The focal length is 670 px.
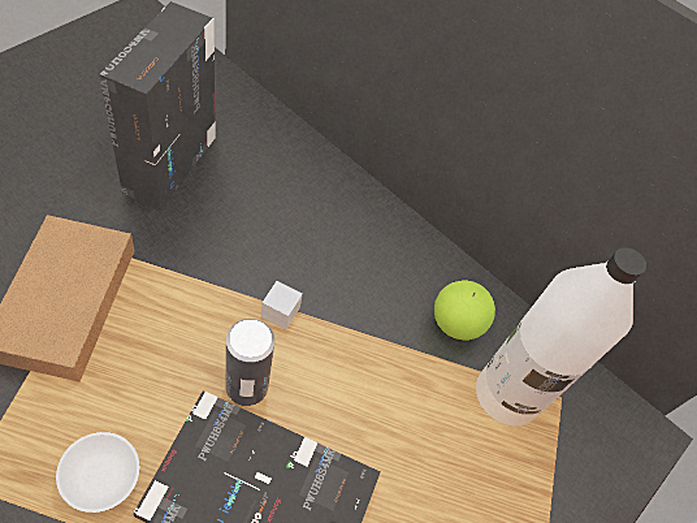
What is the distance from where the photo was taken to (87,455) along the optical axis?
0.747 metres

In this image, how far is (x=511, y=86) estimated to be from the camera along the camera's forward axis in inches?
41.25

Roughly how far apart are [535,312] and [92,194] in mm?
633

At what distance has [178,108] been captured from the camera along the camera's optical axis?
88.5cm

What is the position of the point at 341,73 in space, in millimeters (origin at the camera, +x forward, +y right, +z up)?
(1304, -15, 360)

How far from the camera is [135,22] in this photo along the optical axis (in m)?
1.179

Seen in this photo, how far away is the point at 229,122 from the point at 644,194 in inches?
24.90

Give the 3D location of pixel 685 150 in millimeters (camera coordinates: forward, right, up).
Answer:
(913, 441, 145)

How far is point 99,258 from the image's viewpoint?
0.854 meters

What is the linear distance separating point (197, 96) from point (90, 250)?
25.6 centimetres

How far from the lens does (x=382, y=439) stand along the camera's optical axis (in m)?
0.825

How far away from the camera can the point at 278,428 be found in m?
0.792

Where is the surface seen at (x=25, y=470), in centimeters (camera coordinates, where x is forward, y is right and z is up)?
(73.4, -36.4, -23.5)

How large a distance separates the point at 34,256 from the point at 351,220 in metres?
0.442

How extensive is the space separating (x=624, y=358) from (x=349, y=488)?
65.1 cm

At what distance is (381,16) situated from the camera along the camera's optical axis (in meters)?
1.152

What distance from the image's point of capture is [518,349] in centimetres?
76.1
